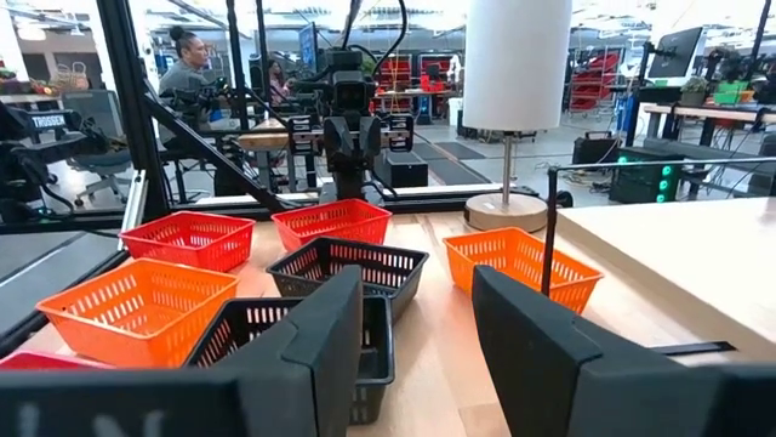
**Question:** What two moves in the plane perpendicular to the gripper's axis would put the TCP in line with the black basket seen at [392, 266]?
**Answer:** You'd move 4 mm left and 186 mm down.

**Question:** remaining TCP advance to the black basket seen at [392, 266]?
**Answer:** 370 mm.

